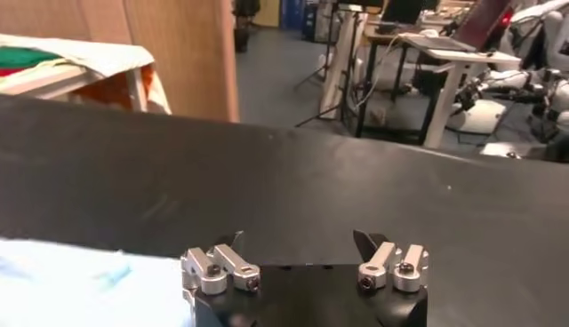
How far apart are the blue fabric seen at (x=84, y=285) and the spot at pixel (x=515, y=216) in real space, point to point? Somewhere around 19.4 in.
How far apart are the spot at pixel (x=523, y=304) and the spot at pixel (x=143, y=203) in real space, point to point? Somewhere around 16.3 in.
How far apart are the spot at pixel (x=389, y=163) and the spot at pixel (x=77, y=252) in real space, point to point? Somewhere around 17.0 in.
